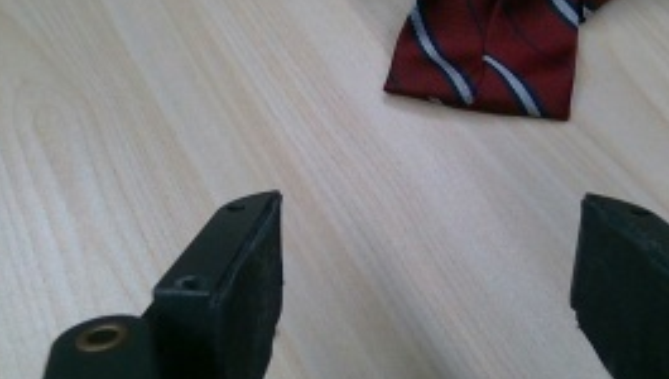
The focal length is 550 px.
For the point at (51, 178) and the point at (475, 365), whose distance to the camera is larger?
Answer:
The point at (51, 178).
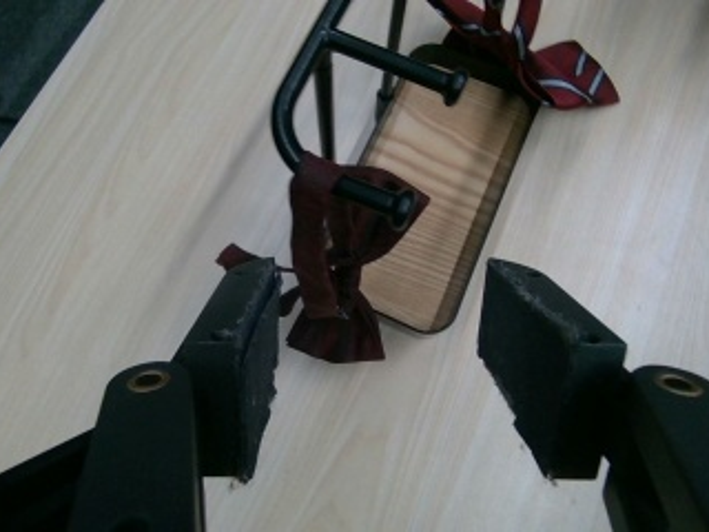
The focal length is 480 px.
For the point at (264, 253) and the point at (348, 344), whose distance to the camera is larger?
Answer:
The point at (264, 253).
